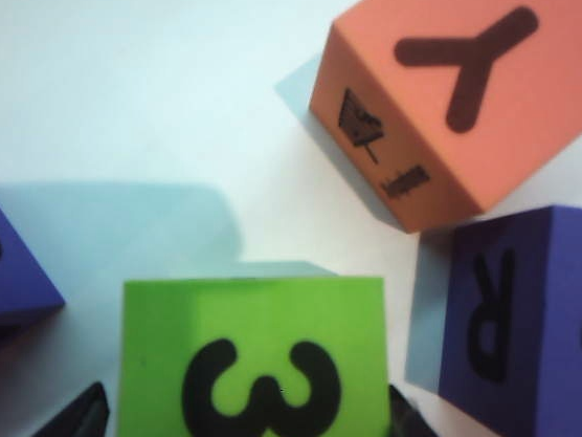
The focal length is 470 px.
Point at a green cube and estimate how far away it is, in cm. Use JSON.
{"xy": [265, 370], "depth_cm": 9.0}
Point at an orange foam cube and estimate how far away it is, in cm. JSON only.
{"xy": [470, 68], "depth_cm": 9.9}
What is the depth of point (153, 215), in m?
0.142
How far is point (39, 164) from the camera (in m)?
0.142
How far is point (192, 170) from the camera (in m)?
0.144
